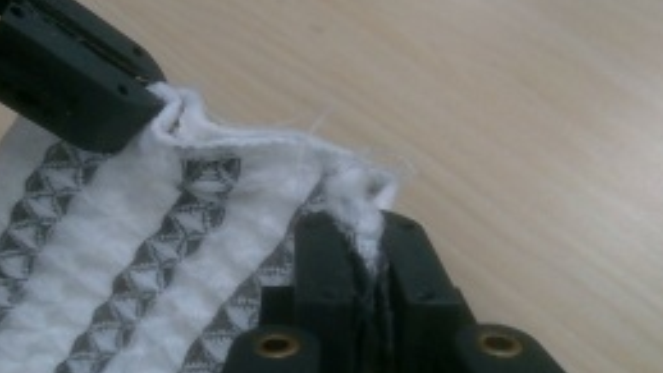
How far from the camera would you say the surface at 620,249 is?
(A) 119.4 cm
(B) 37.4 cm
(C) 66.8 cm
(D) 20.9 cm
D
Figure out whether the surface at 293,47 or the surface at 648,228 is nearer the camera.
(A) the surface at 293,47
(B) the surface at 648,228
B
Find the distance between the surface at 259,226 and the camera.
(A) 12.6 cm
(B) 8.5 cm
(C) 5.8 cm
(D) 18.7 cm
A
Distance of the surface at 37,358 from the lens?
(A) 31.5 cm
(B) 143.4 cm
(C) 14.8 cm
(D) 67.3 cm
C
